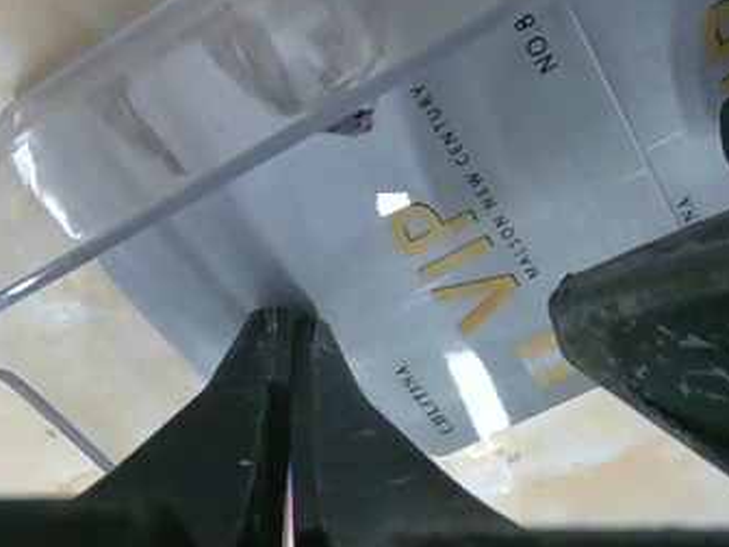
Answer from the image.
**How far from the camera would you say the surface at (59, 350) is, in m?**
Approx. 0.166 m

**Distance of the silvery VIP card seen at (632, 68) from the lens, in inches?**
Approx. 5.2 in

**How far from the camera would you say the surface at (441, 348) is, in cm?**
Approx. 15.4 cm

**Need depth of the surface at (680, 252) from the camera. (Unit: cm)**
Approx. 9.1 cm

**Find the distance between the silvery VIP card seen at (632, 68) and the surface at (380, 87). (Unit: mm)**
Approx. 35 mm

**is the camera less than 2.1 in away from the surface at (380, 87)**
No

